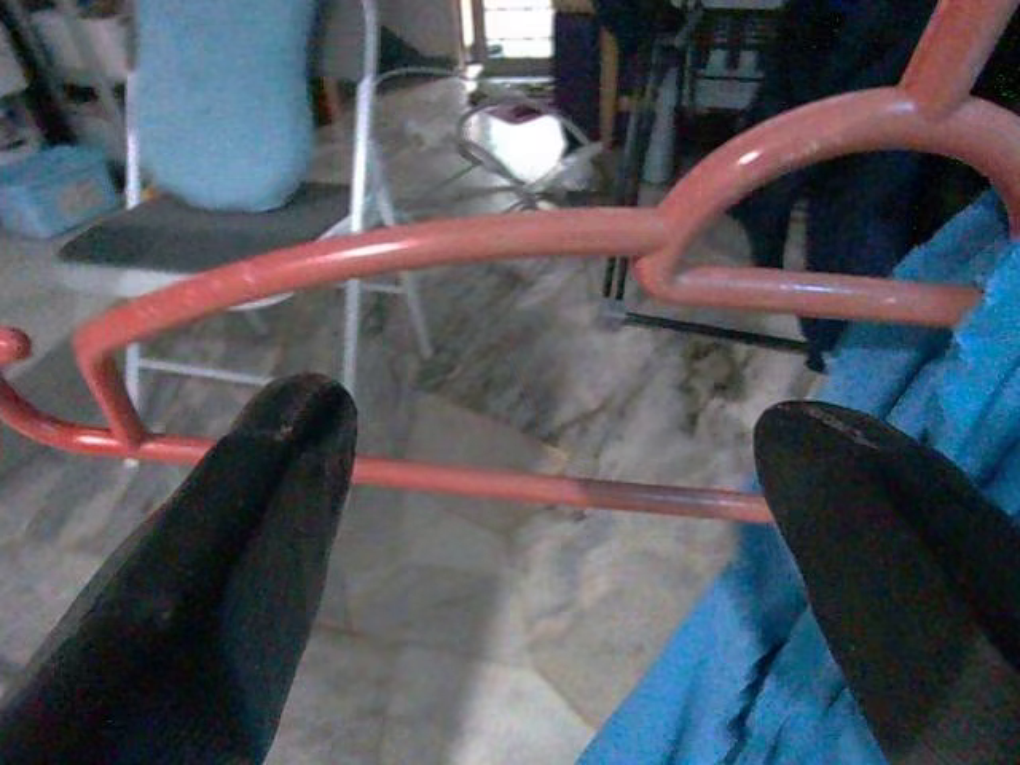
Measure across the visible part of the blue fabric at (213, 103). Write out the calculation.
Actual size: about 26.2 cm
Opposite edges: (137, 102), (309, 106)
Size in the image = sqrt((309 - 137)^2 + (106 - 102)^2) = 172 px
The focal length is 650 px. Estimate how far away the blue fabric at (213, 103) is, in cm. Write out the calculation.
Depth = focal length * actual size / size in the image = 650 * 26.2 / 172 = 99.0 cm
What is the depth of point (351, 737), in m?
0.764
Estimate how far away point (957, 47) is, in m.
0.105
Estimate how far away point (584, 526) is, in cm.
97.5
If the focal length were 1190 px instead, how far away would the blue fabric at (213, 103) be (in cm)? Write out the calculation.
Depth = focal length * actual size / size in the image = 1190 * 26.2 / 172 = 181.3 cm
